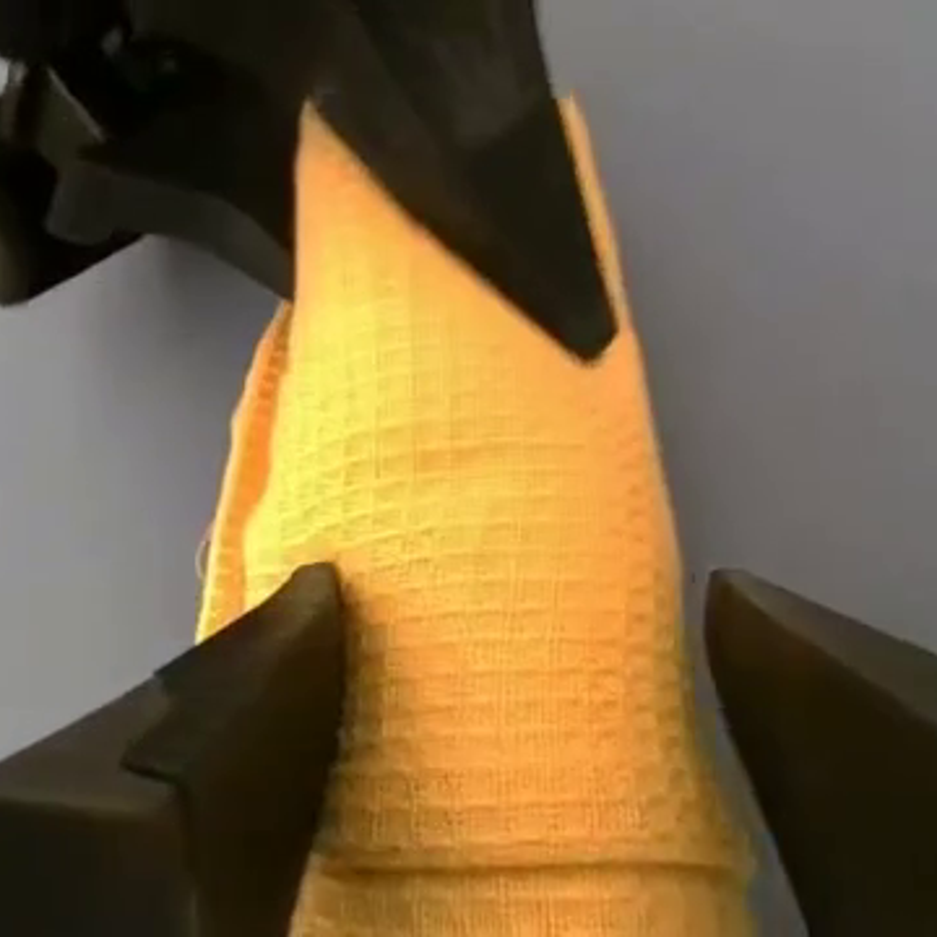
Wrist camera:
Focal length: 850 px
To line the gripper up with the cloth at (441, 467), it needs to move 1 centimeter to the left.
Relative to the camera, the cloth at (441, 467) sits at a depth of 11 centimeters.
